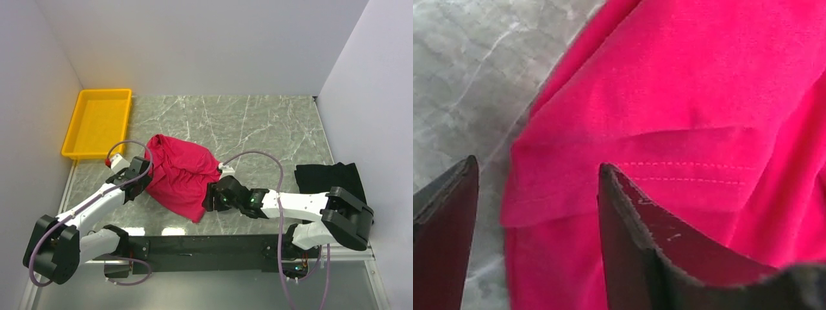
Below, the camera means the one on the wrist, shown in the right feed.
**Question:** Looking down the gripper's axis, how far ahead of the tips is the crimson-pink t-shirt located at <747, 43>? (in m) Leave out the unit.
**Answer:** 0.036

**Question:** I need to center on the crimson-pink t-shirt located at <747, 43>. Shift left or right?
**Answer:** right

